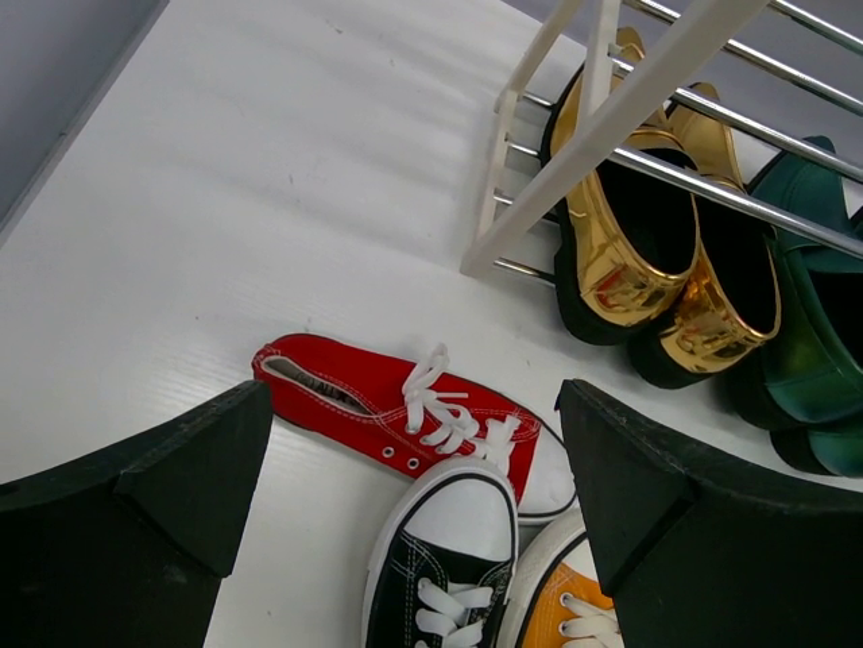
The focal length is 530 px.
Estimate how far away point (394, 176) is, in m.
0.451
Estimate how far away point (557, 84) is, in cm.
52.3
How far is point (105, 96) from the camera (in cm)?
39.9
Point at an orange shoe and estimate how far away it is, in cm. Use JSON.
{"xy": [558, 608], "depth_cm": 34.2}
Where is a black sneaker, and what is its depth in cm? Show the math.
Location: (441, 563)
Opposite edges: (373, 551), (515, 556)
Span in pixels = √((515 − 373)² + (556 − 551)²) = 142 px
Physical span ≈ 8.9 cm
Depth = focal length × physical span / span in pixels = 530 × 8.9 / 142 = 33.2 cm
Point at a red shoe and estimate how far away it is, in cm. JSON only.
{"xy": [370, 401], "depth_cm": 34.9}
